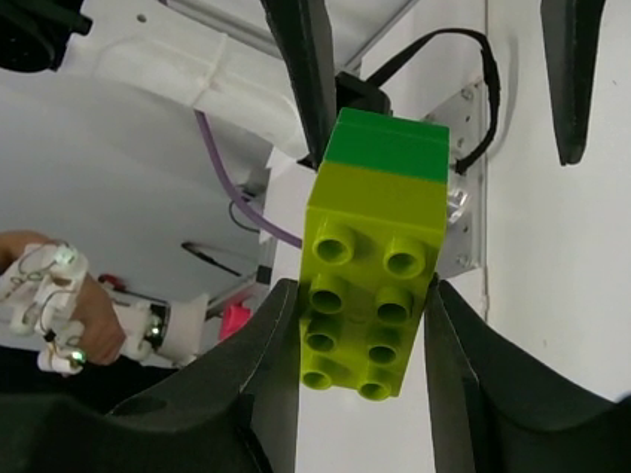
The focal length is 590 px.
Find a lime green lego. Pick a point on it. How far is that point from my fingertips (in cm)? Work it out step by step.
Where the fingertips would meet: at (366, 291), depth ≈ 14.9 cm
Lime green lego: at (374, 235), depth ≈ 13.3 cm
Ahead = object depth - fingertip depth = 13.3 - 14.9 = -1.6 cm
Right of the fingertips ≈ 0.2 cm
Down from the fingertips ≈ -1.5 cm
Distance = √(ahead² + right² + down²) = √((-1.6)² + 0.2² + (-1.5)²) = 2.2 cm
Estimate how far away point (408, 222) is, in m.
0.131
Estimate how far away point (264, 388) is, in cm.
8.8
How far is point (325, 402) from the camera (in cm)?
67.4
